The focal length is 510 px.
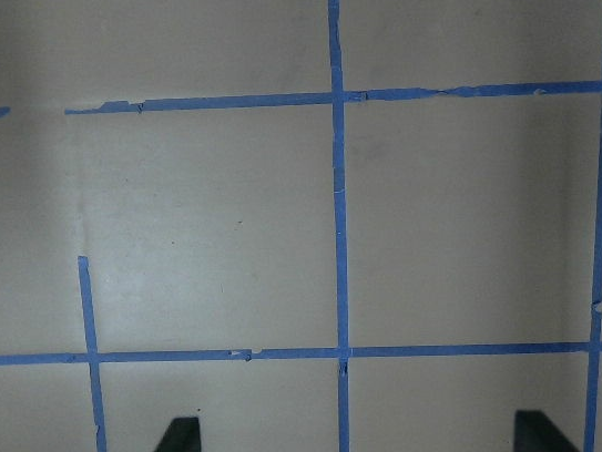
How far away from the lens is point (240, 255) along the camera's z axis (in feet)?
1.597

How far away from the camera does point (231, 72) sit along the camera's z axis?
1.529 feet

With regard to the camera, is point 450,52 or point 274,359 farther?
point 274,359

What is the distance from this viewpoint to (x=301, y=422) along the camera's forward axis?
1.654ft

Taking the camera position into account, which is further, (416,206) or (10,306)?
(10,306)

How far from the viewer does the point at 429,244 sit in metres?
0.473

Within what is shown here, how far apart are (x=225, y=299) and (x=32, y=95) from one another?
258 mm

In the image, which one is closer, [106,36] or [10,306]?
[106,36]

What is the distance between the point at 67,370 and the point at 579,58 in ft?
1.848

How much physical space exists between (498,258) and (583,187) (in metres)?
0.099

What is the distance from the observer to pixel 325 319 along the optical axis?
0.489m

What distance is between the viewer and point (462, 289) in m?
0.477

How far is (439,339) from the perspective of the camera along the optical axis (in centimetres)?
48.4

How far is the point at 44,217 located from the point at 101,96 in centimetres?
12.7

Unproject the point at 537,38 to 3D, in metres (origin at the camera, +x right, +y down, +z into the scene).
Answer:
(0.207, -0.165, 0.444)

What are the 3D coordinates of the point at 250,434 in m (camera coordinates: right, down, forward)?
(-0.051, 0.209, 0.509)

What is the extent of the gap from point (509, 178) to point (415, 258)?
0.367 feet

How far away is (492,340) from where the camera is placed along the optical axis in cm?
48.1

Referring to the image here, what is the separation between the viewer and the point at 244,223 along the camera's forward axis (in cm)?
48.3

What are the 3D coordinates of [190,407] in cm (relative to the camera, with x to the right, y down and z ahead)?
(-11.0, 18.0, 51.0)

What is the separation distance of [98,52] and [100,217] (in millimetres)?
150
